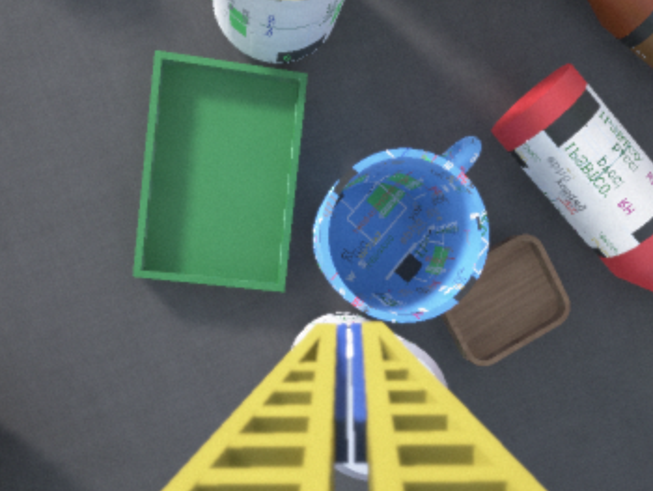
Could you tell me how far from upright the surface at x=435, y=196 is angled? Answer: ~4°
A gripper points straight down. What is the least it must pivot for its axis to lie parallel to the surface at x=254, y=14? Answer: ~0°
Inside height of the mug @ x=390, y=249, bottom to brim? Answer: ~0.08 metres
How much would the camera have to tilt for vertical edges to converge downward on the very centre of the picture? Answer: ~7°
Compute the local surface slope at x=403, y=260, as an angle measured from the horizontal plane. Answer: ~0°
